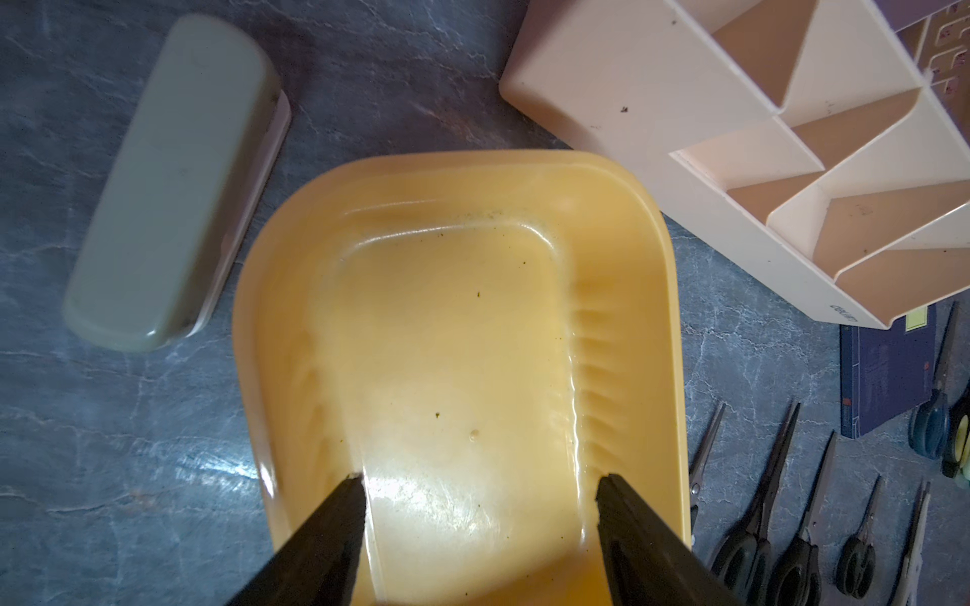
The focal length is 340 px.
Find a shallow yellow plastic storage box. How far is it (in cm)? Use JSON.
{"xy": [456, 324], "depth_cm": 18.2}
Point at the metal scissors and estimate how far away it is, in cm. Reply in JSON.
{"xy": [796, 579], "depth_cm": 30.1}
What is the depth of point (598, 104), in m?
0.154
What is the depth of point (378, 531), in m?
0.175
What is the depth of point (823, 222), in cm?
23.8
